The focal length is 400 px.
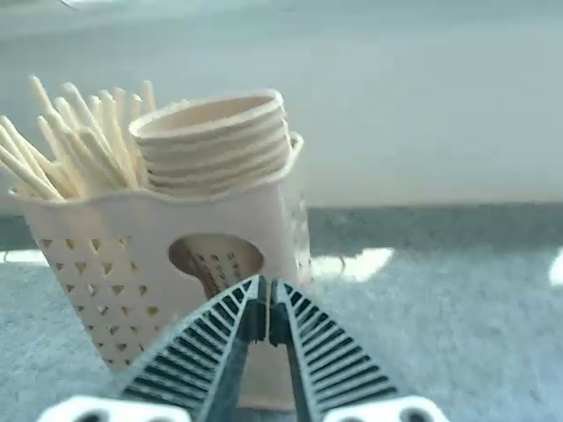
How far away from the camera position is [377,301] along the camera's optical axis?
324 mm

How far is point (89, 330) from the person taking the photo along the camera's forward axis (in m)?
0.238

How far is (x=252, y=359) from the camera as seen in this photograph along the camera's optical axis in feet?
0.745

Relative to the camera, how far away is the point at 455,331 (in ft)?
0.931

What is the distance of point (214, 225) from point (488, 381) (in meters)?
0.194

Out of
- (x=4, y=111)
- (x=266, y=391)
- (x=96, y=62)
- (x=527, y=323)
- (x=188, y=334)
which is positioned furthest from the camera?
(x=4, y=111)

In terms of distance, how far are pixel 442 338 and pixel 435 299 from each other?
44 millimetres

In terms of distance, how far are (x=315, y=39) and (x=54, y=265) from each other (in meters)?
0.319

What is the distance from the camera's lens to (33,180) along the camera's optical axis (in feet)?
0.616

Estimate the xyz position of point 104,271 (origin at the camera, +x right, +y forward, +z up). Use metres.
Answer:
(-0.099, 0.210, -0.032)

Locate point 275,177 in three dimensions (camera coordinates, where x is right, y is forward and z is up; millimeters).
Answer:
(-7, 171, 15)

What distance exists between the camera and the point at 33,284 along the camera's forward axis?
1.354 feet

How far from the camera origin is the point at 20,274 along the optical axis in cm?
43.6

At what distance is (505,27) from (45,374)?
48.8 cm

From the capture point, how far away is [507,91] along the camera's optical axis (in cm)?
39.6

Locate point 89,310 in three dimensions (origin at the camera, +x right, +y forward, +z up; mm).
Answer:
(-116, 229, -57)

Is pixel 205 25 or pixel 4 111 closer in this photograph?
pixel 205 25

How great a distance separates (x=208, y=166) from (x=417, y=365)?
0.632 ft

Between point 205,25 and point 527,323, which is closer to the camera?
point 527,323

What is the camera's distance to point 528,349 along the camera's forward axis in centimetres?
26.2

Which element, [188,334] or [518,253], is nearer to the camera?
[188,334]

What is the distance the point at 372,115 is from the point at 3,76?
0.463m

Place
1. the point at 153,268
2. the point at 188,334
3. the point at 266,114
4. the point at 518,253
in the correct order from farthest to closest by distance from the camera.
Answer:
1. the point at 518,253
2. the point at 153,268
3. the point at 266,114
4. the point at 188,334
